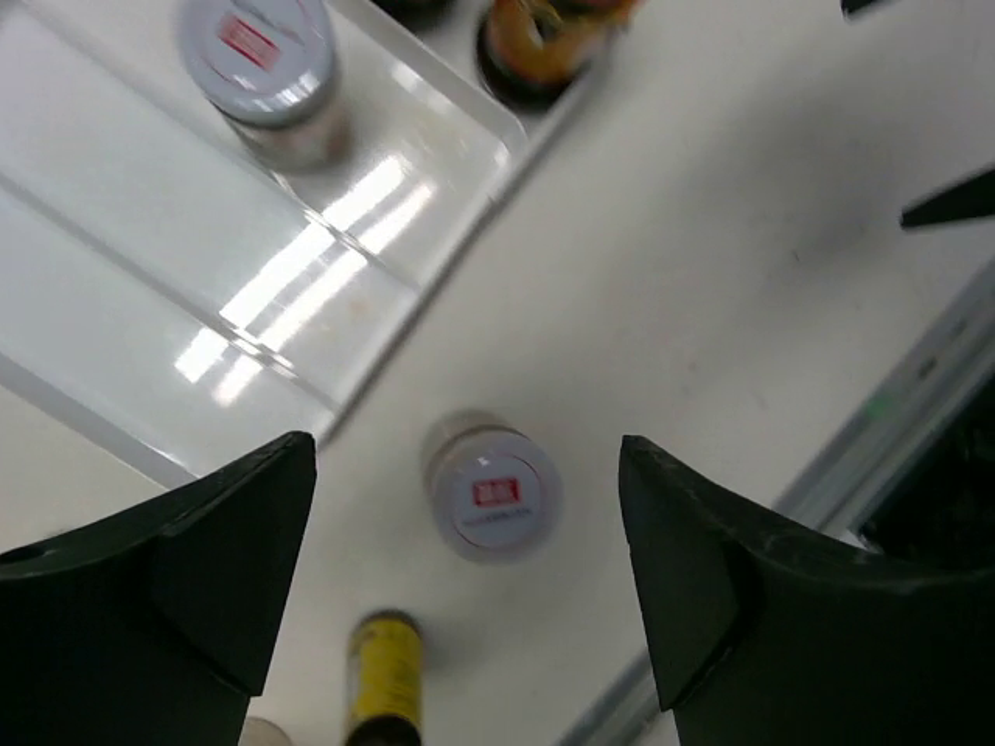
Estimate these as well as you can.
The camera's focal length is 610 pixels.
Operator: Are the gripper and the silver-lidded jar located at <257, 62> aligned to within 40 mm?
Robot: no
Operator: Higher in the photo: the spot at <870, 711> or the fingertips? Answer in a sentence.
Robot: In the photo, the fingertips appear higher than the spot at <870, 711>.
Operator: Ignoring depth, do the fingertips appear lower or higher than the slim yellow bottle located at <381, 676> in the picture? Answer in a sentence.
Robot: The fingertips are higher in the picture.
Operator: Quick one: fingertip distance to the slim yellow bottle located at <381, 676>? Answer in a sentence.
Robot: The slim yellow bottle located at <381, 676> is 199 mm away.
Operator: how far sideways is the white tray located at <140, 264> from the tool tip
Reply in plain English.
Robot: 184 mm to the left to line up with the white tray located at <140, 264>.
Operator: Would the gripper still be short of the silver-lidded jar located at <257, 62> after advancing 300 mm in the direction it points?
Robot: no
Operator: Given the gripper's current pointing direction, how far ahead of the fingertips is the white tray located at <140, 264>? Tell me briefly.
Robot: About 173 mm.
